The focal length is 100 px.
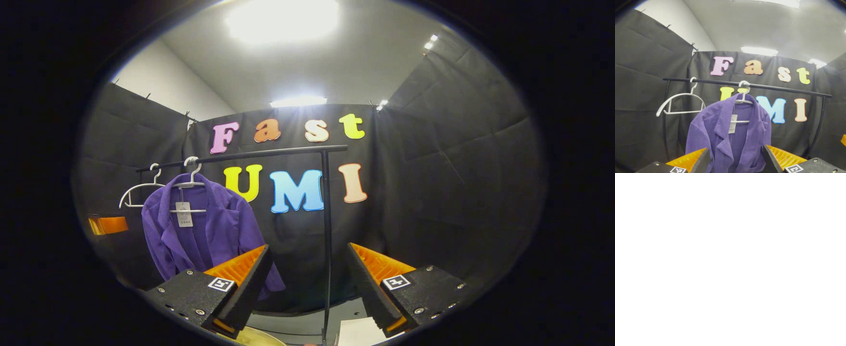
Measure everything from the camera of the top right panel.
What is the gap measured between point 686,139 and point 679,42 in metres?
1.453

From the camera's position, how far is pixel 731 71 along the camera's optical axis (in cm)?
123.0

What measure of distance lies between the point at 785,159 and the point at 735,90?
3.489 ft

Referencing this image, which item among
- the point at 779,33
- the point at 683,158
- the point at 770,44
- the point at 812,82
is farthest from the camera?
the point at 770,44

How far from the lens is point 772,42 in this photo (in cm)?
235.9

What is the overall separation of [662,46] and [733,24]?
5.815ft

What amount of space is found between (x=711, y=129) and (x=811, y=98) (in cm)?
112.2

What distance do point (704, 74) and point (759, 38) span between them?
1.994 m

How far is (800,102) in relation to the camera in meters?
0.901

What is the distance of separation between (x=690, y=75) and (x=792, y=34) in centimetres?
241.8

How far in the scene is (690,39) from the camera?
5.757 ft

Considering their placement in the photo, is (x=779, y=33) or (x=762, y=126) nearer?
(x=762, y=126)

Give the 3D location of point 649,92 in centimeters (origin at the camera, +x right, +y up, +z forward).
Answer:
(-80.4, -3.6, 76.9)

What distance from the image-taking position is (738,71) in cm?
121.1

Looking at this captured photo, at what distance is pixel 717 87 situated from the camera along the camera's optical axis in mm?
1179

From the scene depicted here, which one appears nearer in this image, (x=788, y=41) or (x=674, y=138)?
(x=674, y=138)

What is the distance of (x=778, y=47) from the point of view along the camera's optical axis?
2.508 meters

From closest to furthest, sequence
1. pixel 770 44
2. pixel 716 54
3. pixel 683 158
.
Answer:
1. pixel 683 158
2. pixel 716 54
3. pixel 770 44

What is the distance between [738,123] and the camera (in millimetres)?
424

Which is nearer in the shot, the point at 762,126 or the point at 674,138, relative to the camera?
the point at 762,126

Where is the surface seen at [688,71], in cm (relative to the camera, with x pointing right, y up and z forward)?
(-55.6, 23.3, 127.3)

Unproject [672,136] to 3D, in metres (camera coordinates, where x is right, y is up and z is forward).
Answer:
(-0.670, -0.621, 0.875)

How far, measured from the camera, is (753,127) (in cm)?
41.3
